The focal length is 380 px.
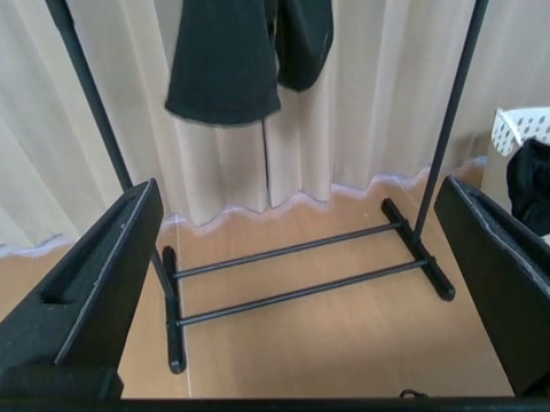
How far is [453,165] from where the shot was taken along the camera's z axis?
145.2cm

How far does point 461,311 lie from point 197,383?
0.74 metres

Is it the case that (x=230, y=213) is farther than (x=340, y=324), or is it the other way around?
(x=230, y=213)

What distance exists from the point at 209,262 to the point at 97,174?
0.45 meters

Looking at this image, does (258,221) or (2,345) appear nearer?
(2,345)

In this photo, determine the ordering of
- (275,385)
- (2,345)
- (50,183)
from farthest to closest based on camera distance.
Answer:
(50,183) > (275,385) > (2,345)

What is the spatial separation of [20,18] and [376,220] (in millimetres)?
1168

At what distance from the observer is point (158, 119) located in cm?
107.4

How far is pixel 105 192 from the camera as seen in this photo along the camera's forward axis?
1.21m

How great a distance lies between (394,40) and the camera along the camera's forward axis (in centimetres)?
106.4

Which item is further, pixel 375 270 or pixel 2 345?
pixel 375 270

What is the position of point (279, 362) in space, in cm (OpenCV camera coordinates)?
(0.9, 40.5, 95.9)

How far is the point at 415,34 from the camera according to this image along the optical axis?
108.1 cm

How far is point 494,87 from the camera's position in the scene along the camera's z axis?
1242 mm

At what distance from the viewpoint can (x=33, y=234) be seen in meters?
1.25

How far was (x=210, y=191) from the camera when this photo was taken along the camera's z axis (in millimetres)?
1278

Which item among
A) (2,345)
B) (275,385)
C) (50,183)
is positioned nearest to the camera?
(2,345)

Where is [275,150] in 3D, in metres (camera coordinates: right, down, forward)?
(0.000, -0.178, 1.194)

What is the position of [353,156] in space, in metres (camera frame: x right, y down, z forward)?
(0.279, -0.178, 1.334)

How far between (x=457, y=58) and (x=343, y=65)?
364 millimetres

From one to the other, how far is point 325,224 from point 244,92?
805 mm

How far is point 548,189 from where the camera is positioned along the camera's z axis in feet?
3.04

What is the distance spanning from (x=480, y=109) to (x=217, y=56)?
43.23 inches
